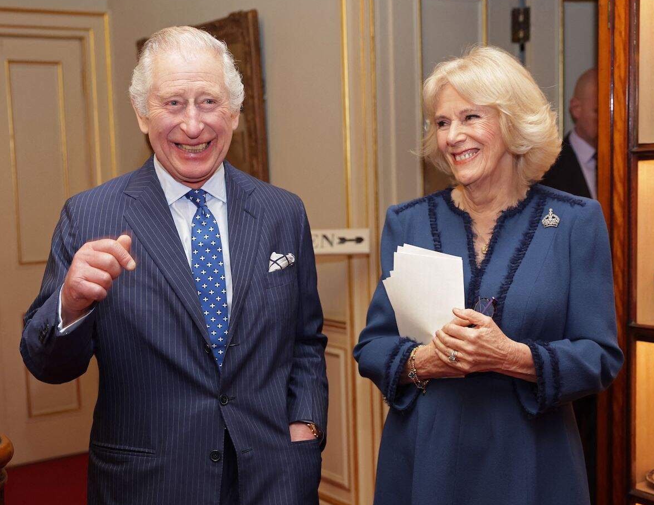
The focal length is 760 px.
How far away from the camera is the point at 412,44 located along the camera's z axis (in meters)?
3.64

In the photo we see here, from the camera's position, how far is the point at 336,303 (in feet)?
12.7

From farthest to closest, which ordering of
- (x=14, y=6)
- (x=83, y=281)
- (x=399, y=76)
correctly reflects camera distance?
(x=14, y=6) → (x=399, y=76) → (x=83, y=281)

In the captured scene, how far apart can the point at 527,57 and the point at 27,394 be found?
391cm

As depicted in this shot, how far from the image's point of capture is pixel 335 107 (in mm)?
3745

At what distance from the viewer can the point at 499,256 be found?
195 centimetres

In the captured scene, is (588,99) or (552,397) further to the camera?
(588,99)

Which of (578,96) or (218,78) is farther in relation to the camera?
(578,96)

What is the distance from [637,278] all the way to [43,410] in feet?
13.9

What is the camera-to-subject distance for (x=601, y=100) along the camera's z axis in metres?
2.53

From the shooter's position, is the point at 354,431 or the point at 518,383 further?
the point at 354,431

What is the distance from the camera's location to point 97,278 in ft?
4.89

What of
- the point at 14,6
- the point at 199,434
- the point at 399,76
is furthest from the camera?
the point at 14,6

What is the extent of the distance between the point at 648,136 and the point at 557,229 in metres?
0.77

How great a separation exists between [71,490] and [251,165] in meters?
2.37

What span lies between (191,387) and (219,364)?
84 millimetres

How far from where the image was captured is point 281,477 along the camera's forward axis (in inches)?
73.9

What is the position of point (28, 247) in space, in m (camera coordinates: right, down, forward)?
(-2.05, -0.04, 5.23)

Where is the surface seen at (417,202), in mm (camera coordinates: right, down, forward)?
(252, -140, 2129)

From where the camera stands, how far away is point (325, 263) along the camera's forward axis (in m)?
3.91

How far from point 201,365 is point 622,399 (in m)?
1.50

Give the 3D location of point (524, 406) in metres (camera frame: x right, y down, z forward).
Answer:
(0.48, 0.38, 1.86)

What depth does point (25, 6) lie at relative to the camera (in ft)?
16.7
